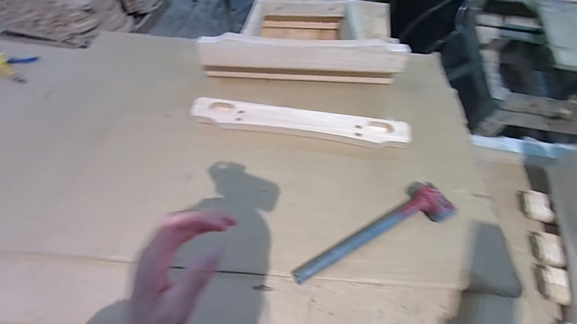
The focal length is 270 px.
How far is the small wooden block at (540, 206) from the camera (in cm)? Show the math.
Endpoints: (523, 212), (553, 212)
True size ≈ 7.0 cm
Apparent size = 553 − 523 = 30 px
Distance = focal length × true size / apparent size = 270 × 7.0 / 30 = 63.0 cm
